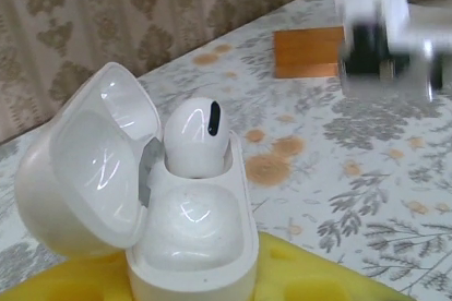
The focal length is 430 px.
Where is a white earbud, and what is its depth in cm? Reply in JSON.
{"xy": [198, 133], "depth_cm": 9.2}
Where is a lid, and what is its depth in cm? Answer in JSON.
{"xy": [83, 171], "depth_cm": 6.3}
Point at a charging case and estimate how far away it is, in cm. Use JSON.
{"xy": [93, 199], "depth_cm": 6.0}
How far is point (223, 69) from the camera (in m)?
0.60
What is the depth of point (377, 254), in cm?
30.7
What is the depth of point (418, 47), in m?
0.15
